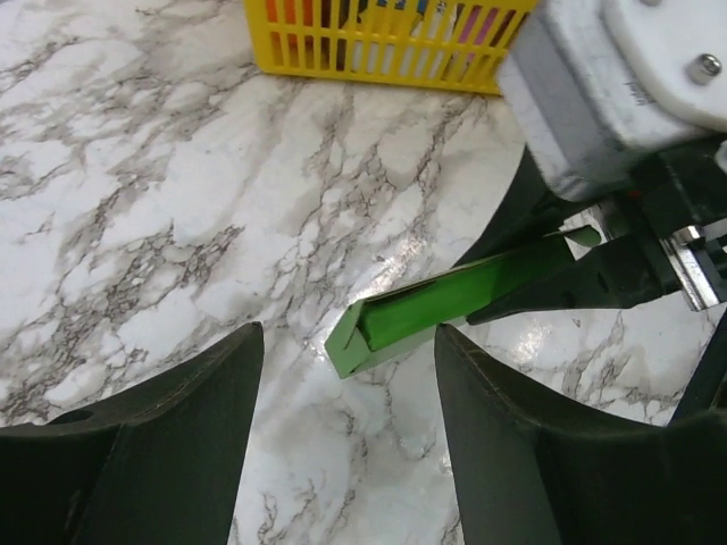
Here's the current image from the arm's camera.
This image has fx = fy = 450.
### Could you tell me how far apart pixel <295, 148> and pixel <468, 428> really are?
35.6cm

### Depth to pixel <220, 199>, please.
37.9cm

### Between pixel <220, 199> and pixel <450, 239>, what's the distance?
20.3cm

### Judge whether pixel <295, 148> lies more than 81cm away from the camera. Yes or no?
no

### Depth ordering question: pixel <450, 239> in front of pixel <138, 390> relative to the camera? Yes or no?
no

### What's the depth to pixel <682, 457>?
3.8cm

### does pixel <468, 428> exceed 6.4cm in distance from the camera
Yes or no?
yes

